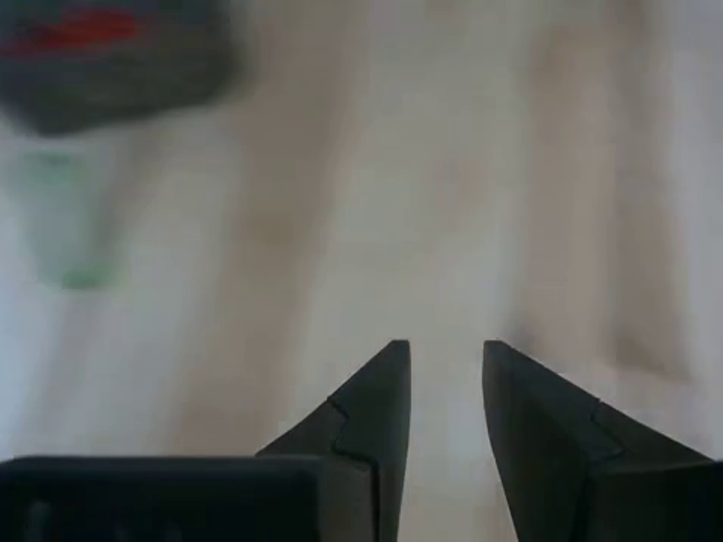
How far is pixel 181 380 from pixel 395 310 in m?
0.094

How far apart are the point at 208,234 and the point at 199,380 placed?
0.068 meters

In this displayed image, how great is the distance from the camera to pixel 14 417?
210 millimetres

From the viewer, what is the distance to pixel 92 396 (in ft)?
0.690

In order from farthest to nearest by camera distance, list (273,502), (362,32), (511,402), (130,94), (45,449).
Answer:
(362,32) → (130,94) → (45,449) → (511,402) → (273,502)

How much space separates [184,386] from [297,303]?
5.7 cm

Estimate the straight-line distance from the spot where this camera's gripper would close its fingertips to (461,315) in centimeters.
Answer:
10.6

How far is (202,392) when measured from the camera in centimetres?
20.7

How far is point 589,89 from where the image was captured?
249 millimetres

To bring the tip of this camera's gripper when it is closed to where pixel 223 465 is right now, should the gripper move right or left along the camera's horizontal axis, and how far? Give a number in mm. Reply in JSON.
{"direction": "left", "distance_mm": 30}

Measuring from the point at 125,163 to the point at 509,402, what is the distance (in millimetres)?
234

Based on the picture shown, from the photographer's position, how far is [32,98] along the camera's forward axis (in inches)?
8.99

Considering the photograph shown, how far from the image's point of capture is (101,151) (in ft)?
0.838

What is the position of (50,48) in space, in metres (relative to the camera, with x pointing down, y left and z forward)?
(-0.090, 0.125, 0.207)

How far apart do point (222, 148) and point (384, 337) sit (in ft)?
0.418

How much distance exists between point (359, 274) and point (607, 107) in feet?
0.519

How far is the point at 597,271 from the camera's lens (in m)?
0.213

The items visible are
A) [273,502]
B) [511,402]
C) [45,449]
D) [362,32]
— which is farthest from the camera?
[362,32]

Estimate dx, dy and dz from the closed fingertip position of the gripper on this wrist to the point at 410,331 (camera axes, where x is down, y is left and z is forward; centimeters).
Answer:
(0.7, -0.2, 10.2)

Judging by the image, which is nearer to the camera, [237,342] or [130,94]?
[237,342]

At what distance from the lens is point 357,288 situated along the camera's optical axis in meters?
0.219

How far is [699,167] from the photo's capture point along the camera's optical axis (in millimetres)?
228

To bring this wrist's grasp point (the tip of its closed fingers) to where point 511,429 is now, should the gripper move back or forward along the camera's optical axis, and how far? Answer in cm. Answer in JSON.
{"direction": "back", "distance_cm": 2.5}

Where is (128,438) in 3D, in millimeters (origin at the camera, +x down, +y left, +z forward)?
(68, 93, 203)

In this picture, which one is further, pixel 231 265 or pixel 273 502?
pixel 231 265

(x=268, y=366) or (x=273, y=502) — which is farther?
(x=268, y=366)

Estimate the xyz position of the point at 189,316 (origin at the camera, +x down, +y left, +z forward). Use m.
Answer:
(0.020, 0.075, 0.220)
